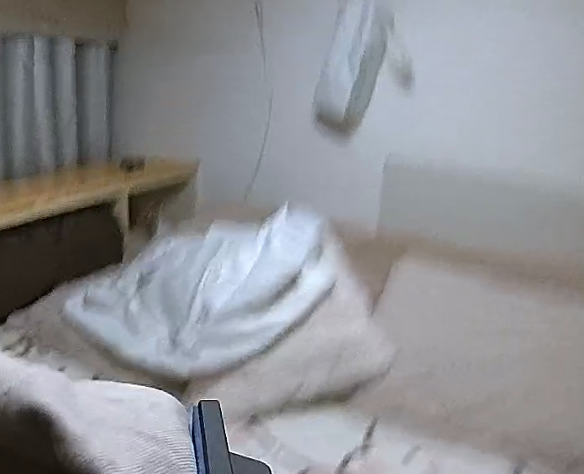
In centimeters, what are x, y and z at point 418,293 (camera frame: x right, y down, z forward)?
(27.2, 11.4, 107.5)

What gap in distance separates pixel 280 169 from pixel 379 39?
1.526ft

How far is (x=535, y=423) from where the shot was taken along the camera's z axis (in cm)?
82.1

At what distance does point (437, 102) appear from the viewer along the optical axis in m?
1.28

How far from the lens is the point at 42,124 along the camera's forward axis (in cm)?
128.3

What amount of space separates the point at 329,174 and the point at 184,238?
0.48m

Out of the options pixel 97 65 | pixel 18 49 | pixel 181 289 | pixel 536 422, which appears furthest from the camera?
pixel 97 65

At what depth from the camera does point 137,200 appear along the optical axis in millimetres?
1327

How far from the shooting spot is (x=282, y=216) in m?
1.03

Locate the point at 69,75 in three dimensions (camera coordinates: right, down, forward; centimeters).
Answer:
(-61.7, -48.0, 134.0)

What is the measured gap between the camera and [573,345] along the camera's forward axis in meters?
0.90

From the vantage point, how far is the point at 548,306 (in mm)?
989

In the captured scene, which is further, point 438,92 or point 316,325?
point 438,92

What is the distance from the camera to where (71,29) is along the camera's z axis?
4.275 ft

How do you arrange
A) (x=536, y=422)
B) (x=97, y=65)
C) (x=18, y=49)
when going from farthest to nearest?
(x=97, y=65), (x=18, y=49), (x=536, y=422)

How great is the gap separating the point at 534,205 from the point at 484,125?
236 mm

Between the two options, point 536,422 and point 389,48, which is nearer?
point 536,422

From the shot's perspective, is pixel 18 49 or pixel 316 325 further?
pixel 18 49

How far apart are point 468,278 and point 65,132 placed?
1.14 meters

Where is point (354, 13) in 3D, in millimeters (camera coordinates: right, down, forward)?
(178, -565, 1228)

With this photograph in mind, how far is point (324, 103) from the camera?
1301 millimetres

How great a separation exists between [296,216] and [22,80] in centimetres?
81.2

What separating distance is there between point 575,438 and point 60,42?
1.55 meters
